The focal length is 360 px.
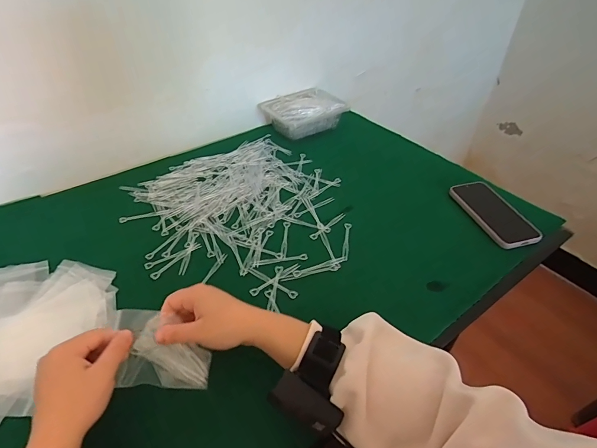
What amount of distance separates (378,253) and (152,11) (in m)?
0.69

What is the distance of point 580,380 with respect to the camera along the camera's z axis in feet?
3.84

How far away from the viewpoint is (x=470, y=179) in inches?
27.22

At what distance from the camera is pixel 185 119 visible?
0.86 m

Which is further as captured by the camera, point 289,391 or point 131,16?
point 131,16

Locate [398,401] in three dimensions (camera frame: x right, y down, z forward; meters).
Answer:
(0.095, 0.168, 0.345)

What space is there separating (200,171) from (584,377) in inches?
52.79

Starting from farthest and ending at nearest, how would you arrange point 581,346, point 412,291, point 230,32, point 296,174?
1. point 581,346
2. point 230,32
3. point 296,174
4. point 412,291

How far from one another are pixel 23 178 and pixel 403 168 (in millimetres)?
788

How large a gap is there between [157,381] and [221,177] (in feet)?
1.29

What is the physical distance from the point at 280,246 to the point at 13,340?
0.35 m

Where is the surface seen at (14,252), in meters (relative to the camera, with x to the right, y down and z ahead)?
(-0.423, 0.042, 0.540)

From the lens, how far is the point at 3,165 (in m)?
0.75

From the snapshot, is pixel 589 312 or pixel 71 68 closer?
pixel 71 68

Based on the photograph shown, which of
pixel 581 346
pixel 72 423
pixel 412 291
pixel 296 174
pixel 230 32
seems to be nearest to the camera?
pixel 72 423

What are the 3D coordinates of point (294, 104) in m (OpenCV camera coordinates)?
(-0.008, -0.260, 0.789)

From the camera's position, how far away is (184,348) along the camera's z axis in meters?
0.41

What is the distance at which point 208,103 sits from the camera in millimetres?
849

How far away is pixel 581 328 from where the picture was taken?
4.058ft

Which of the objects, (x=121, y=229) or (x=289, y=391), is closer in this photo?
(x=289, y=391)

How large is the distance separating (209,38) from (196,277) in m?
0.56

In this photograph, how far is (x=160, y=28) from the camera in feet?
2.56

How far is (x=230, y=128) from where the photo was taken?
86.8cm
